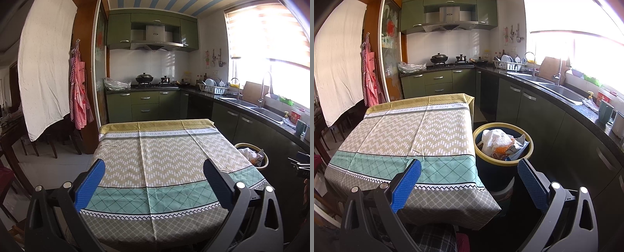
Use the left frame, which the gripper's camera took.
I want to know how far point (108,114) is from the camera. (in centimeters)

189.5 cm

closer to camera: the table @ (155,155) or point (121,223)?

Point (121,223)

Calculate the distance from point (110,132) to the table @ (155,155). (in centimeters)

30.0 cm

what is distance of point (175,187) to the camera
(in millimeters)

291 mm

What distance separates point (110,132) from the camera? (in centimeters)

59.9 cm

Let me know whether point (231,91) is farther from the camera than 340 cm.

No

